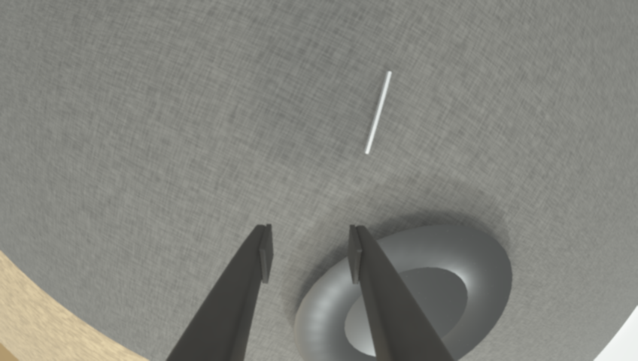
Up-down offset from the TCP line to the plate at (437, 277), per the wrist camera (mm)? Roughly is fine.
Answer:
You need 90 mm down.
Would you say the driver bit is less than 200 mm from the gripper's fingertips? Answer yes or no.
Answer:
Yes
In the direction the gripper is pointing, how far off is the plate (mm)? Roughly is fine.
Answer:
71 mm in the pointing direction.
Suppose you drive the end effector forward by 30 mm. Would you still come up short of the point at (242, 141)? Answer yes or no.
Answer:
Yes
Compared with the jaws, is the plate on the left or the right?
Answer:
The plate? right.
